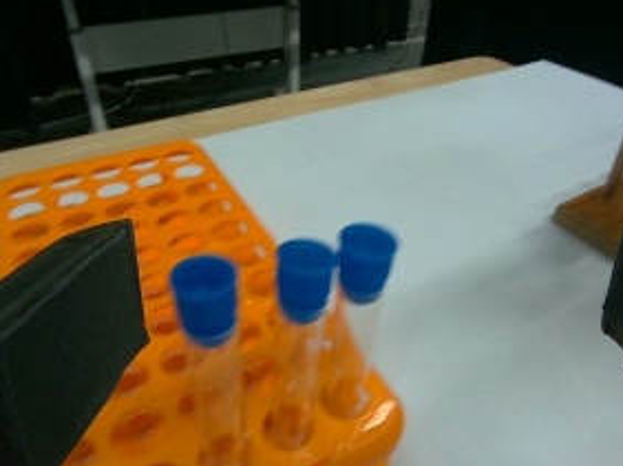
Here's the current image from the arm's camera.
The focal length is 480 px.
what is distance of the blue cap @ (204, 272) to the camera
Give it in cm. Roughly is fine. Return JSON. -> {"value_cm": 12}
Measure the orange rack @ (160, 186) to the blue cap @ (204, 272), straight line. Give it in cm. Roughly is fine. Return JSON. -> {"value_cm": 18}
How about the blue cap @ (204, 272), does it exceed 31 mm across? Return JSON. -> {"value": false}
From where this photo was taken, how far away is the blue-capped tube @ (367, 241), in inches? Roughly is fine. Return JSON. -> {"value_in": 5}
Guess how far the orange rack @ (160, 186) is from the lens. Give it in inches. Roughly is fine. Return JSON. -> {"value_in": 11}
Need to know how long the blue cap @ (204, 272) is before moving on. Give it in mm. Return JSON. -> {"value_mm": 21}
